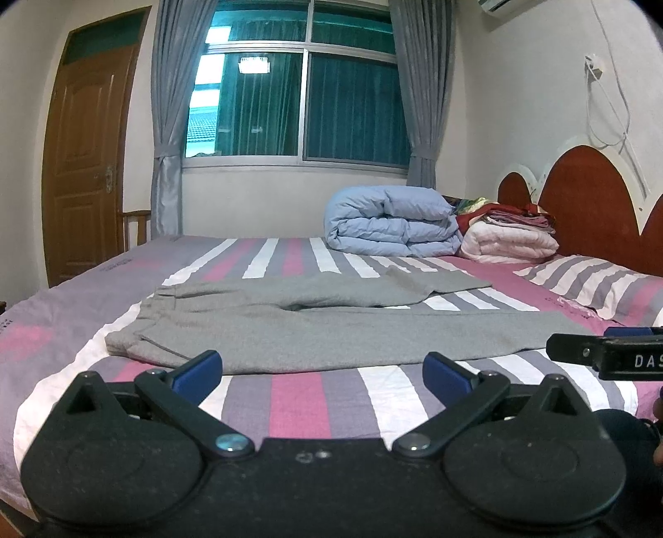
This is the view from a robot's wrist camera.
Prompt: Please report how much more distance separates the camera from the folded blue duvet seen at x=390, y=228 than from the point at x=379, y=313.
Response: Approximately 652 mm.

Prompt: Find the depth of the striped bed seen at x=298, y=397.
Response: Approximately 284 mm.

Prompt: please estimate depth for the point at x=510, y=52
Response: Approximately 1279 mm.

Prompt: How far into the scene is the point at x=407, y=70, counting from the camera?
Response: Approximately 1755 mm.

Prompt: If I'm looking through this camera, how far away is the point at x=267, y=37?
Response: Approximately 1717 mm.

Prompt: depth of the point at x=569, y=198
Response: Approximately 1045 mm.

